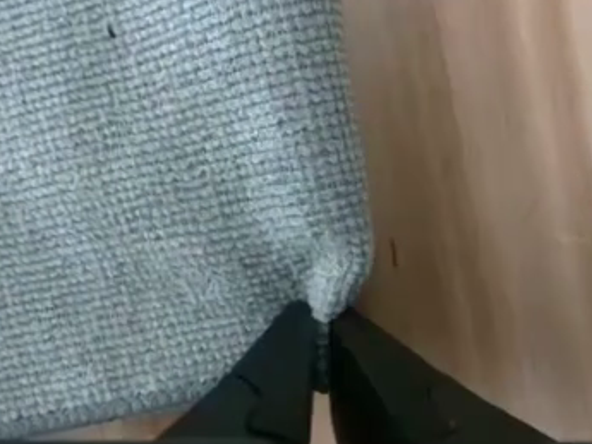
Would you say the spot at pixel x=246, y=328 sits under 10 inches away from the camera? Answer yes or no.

yes

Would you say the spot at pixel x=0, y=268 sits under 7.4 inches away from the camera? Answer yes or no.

yes

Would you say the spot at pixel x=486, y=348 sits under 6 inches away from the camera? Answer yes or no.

yes

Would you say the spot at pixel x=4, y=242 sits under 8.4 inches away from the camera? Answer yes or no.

yes

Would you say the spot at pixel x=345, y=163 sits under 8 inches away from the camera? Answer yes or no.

yes

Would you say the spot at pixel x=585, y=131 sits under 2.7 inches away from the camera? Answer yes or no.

no

